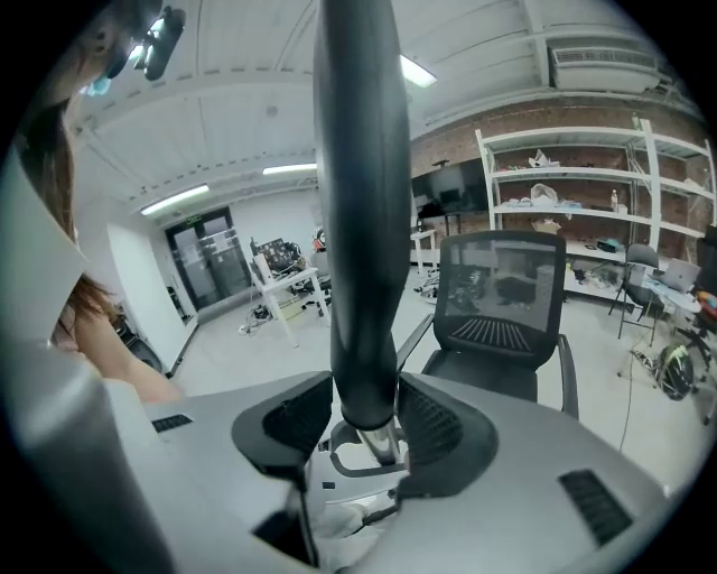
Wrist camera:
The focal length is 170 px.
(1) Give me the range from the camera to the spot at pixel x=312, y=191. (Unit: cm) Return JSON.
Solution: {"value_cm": 512.2}
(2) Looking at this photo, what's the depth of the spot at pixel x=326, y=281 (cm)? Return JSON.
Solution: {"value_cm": 235.6}
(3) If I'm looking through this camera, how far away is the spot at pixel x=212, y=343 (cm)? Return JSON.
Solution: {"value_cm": 252.0}
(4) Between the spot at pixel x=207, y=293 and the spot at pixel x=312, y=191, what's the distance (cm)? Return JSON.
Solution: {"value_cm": 459.3}
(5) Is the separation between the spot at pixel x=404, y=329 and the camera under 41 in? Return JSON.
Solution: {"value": false}
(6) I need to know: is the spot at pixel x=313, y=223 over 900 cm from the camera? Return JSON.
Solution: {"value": false}
